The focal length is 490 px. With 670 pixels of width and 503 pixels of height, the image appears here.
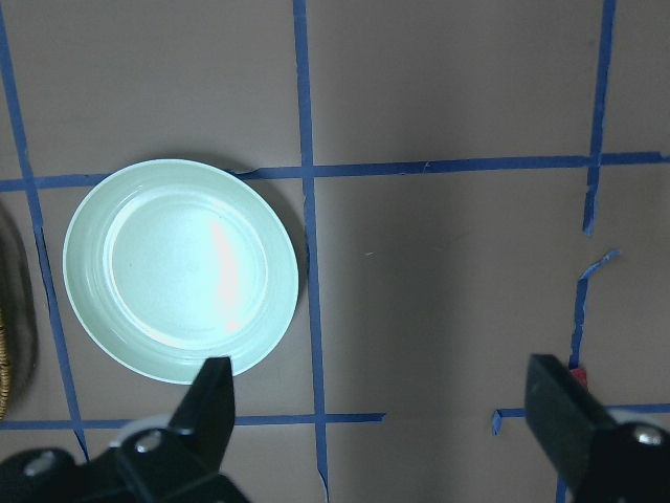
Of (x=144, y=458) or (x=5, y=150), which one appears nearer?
(x=144, y=458)

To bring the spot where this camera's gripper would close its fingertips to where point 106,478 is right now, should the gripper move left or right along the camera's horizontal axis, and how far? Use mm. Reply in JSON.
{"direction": "left", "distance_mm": 58}

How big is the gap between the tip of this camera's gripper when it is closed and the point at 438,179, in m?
0.276

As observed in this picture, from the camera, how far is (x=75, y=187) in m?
0.414

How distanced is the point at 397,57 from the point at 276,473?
1.317ft

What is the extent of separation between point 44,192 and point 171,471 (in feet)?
1.331

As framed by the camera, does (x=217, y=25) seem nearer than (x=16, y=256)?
Yes

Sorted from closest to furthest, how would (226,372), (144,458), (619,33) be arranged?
1. (144,458)
2. (226,372)
3. (619,33)

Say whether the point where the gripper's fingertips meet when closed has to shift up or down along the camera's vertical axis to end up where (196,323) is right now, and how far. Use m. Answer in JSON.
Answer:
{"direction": "down", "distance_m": 0.027}

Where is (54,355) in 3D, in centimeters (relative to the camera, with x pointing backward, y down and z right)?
(-45.6, 9.9, -26.9)

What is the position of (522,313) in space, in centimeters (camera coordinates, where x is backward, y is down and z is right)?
(-43.8, 5.7, 16.1)

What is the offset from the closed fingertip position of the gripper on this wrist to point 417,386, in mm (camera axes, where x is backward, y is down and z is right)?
(-299, 89, 58)

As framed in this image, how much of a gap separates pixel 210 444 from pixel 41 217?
1.262 feet

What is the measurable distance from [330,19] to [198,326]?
0.924ft

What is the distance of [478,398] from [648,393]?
0.158 m

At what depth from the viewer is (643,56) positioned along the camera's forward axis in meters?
0.382

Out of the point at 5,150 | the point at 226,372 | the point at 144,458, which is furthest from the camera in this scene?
the point at 5,150

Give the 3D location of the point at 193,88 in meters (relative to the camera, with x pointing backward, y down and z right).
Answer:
(-0.393, -0.129, -0.121)

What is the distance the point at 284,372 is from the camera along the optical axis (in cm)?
45.7

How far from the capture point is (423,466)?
18.91 inches

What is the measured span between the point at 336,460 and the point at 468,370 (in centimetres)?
15.7

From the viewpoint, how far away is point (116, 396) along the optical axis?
0.466 m

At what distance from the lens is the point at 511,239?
0.420 metres

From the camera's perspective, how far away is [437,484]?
0.485 meters

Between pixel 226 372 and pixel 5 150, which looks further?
pixel 5 150

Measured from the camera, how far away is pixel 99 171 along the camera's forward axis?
16.19 inches

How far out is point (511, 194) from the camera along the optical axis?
0.411 meters
